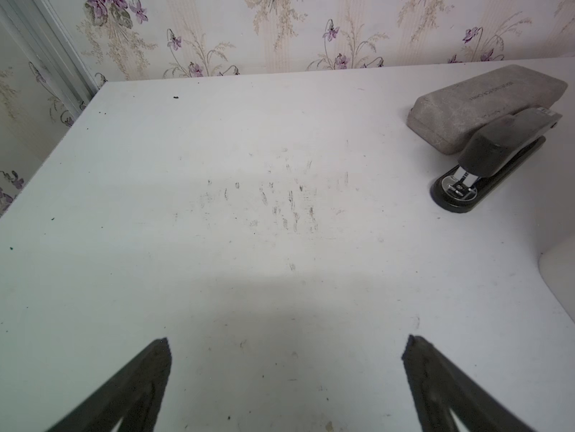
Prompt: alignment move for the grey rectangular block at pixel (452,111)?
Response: Right: 16.3 cm, then up: 6.4 cm.

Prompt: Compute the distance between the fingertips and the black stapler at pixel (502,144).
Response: About 19.6 cm.

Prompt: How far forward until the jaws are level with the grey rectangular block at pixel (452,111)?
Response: About 19.6 cm.

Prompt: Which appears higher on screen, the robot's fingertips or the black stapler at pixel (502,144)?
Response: The black stapler at pixel (502,144).

